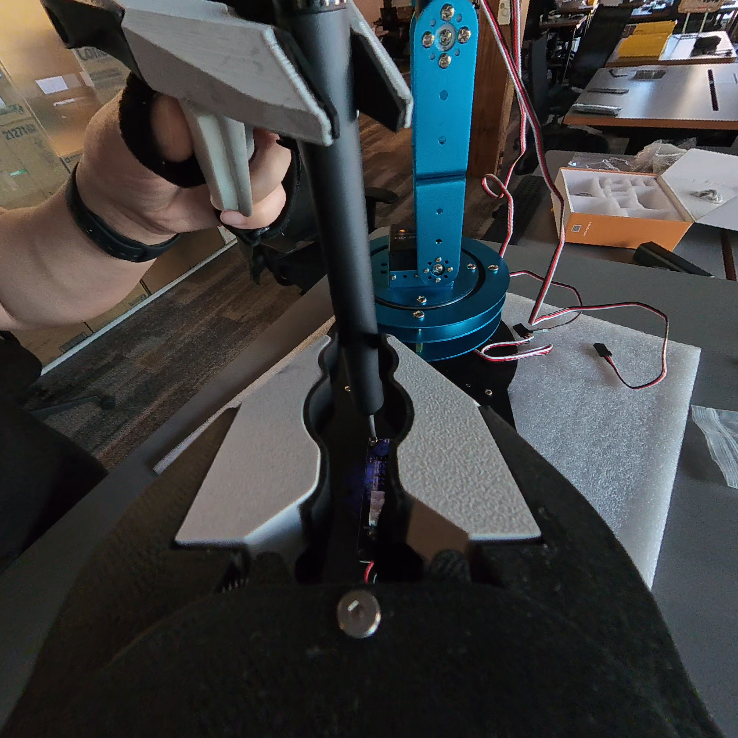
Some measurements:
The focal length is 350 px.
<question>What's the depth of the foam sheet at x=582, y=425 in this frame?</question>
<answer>The foam sheet at x=582, y=425 sits about 24.0 centimetres away.</answer>
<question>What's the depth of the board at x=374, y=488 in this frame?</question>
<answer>The board at x=374, y=488 sits about 19.5 centimetres away.</answer>
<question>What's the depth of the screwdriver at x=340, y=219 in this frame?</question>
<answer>The screwdriver at x=340, y=219 sits about 10.5 centimetres away.</answer>
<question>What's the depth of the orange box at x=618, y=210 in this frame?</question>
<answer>The orange box at x=618, y=210 sits about 99.3 centimetres away.</answer>
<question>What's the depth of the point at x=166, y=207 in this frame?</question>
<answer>The point at x=166, y=207 sits about 19.9 centimetres away.</answer>
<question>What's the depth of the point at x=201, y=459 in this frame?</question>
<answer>The point at x=201, y=459 sits about 7.9 centimetres away.</answer>
